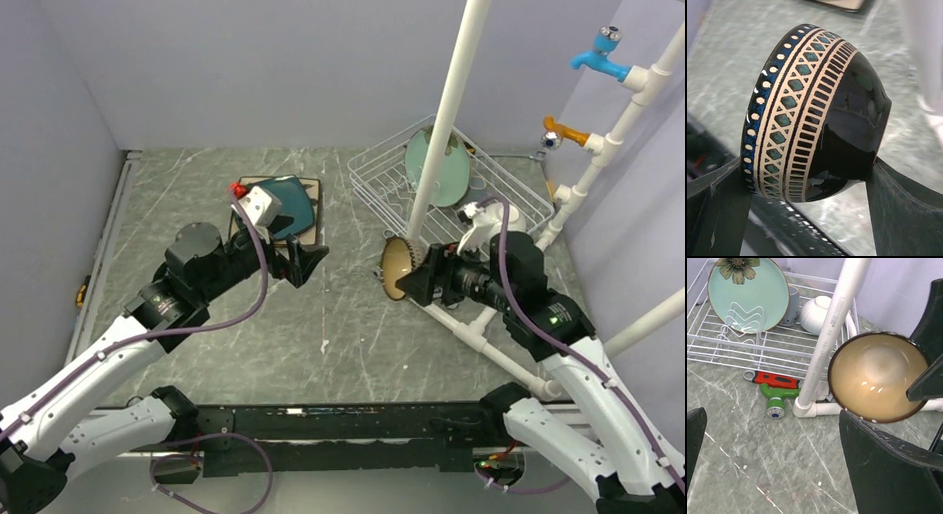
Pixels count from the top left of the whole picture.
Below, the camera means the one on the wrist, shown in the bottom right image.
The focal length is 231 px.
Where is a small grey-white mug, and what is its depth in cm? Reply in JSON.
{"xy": [792, 306], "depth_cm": 59.9}
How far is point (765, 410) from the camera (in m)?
0.503
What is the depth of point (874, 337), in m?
0.253
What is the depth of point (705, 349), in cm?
58.2
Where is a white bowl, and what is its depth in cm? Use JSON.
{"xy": [818, 314], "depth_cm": 59.9}
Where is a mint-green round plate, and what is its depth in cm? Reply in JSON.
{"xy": [747, 292], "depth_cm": 56.9}
